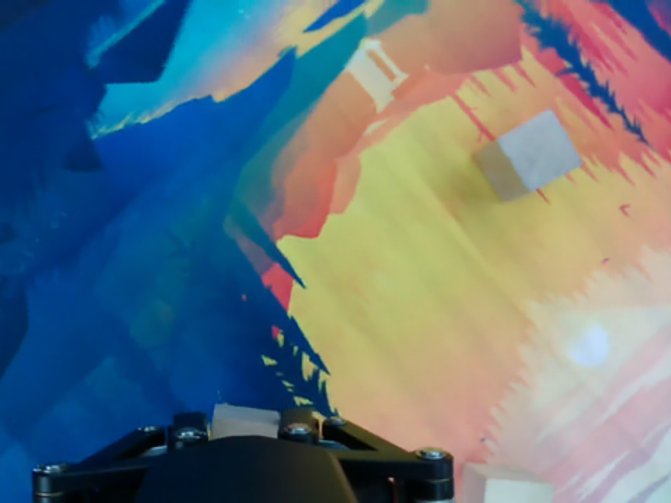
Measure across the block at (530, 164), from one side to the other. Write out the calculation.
True span ~ 2.9 cm
Edges: (512, 130), (543, 186)
Span in the image = sqrt((543 - 512)**2 + (186 - 130)**2) = 64 px
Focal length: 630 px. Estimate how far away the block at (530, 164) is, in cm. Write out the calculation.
Distance from the camera = focal length * true span / span in the image = 630 * 2.9 / 64 = 28.5 cm
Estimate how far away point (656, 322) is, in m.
0.313
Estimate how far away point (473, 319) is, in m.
0.311
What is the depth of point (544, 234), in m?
0.314
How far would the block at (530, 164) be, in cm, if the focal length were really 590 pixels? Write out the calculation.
Distance from the camera = focal length * true span / span in the image = 590 * 2.9 / 64 = 26.7 cm
